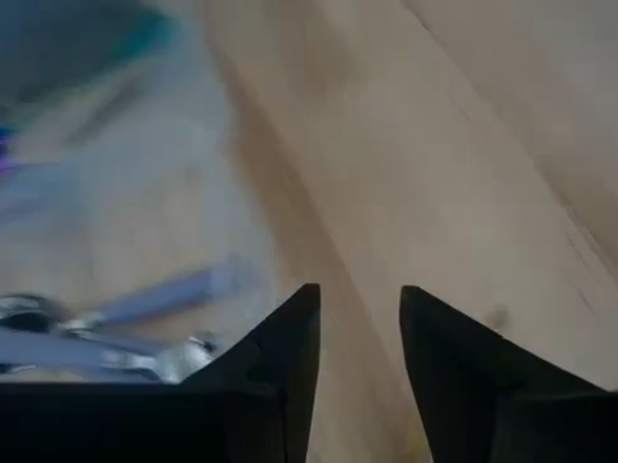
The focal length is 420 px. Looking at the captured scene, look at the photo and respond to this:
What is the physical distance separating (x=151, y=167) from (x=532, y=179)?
242 mm

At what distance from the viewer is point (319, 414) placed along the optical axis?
0.660 feet

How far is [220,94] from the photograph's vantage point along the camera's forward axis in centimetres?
30.2

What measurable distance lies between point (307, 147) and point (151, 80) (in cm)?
15.2

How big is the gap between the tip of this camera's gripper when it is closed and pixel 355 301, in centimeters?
11.0

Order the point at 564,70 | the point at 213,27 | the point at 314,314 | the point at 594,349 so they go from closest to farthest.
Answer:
the point at 314,314 < the point at 594,349 < the point at 564,70 < the point at 213,27

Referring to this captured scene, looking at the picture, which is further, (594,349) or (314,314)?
(594,349)

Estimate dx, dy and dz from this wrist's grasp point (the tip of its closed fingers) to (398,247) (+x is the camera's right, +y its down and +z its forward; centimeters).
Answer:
(3.3, -1.1, 11.4)

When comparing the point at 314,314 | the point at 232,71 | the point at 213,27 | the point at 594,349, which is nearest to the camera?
the point at 314,314

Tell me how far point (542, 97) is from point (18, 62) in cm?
35.3

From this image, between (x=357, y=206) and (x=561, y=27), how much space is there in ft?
0.55

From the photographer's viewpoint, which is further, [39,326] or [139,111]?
[139,111]

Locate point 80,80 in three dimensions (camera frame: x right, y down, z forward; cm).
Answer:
(-17.9, -11.9, 33.6)

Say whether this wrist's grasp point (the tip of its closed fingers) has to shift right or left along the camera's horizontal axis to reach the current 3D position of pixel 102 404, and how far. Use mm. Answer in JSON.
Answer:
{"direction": "left", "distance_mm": 33}

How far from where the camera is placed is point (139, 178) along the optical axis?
0.963ft

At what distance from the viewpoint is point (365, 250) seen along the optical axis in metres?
0.23

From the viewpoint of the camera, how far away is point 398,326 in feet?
0.68

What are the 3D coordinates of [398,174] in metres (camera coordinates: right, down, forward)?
(0.052, -0.033, 0.239)

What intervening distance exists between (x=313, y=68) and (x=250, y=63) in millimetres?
51

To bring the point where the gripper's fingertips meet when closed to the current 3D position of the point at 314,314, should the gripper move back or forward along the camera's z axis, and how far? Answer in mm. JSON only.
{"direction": "back", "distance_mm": 21}

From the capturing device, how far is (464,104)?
0.24 metres

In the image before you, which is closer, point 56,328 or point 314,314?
point 314,314

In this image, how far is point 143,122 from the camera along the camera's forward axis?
314 millimetres

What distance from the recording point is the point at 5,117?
1.102 ft

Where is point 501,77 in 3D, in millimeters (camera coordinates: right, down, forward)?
(116, -92, 244)

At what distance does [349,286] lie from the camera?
0.22 metres

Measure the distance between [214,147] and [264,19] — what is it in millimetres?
115
